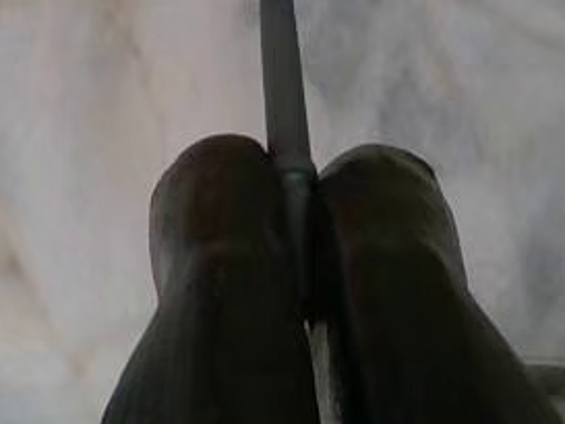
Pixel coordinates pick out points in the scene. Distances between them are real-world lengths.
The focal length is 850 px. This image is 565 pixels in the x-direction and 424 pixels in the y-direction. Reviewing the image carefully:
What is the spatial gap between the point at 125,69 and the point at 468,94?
0.900 ft

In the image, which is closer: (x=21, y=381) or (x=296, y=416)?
(x=296, y=416)

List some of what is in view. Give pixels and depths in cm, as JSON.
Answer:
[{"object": "thin metal strip", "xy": [282, 40], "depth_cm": 11.7}]

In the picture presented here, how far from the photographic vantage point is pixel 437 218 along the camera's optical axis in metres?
0.087

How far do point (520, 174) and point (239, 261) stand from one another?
62.7cm

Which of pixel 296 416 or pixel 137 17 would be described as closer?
pixel 296 416

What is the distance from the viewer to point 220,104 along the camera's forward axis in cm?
66.5

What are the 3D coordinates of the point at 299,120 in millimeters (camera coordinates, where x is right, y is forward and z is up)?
(2, 103, 11)

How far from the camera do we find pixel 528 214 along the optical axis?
0.673m

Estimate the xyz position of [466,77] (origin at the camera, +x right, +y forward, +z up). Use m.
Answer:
(0.145, 0.668, 0.107)

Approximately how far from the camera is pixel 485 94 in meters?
0.669

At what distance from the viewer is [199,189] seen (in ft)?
0.291

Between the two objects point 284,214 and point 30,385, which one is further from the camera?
point 30,385

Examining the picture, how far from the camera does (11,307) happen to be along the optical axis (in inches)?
26.40

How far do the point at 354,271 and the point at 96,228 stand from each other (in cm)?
61.2

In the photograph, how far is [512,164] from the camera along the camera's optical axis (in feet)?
2.202

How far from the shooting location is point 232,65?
2.181ft

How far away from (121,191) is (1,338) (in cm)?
15.4
